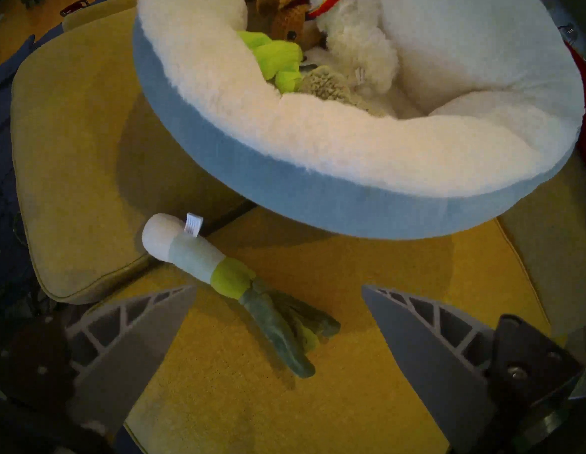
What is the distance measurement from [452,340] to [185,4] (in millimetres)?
285

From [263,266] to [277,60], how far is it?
242 millimetres

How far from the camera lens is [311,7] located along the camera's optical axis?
0.852ft

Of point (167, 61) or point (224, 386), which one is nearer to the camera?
point (167, 61)

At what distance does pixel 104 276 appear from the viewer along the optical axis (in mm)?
281

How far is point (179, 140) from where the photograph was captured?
178 millimetres

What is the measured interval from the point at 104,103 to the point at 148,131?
3.84 inches

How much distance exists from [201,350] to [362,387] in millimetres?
194

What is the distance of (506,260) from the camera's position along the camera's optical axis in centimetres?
39.4

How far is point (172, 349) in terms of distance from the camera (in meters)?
0.253

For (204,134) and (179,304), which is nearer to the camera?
(179,304)

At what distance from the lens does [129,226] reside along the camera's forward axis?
287mm

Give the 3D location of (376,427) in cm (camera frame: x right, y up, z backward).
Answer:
(10.3, -24.5, -26.3)

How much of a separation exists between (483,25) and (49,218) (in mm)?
543

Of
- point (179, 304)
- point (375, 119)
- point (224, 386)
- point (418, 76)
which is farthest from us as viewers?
point (418, 76)

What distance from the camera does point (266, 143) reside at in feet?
0.463

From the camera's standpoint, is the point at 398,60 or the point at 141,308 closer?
the point at 141,308

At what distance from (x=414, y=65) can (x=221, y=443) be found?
485mm

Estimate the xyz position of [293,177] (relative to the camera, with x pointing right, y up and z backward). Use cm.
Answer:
(0.1, 3.1, -15.2)

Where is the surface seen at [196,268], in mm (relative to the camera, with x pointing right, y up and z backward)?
(-104, -46, -257)

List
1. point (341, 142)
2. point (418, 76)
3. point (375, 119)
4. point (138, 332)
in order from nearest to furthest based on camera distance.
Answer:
1. point (138, 332)
2. point (341, 142)
3. point (375, 119)
4. point (418, 76)

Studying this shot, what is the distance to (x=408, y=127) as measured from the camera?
6.50 inches

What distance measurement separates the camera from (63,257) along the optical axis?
259mm
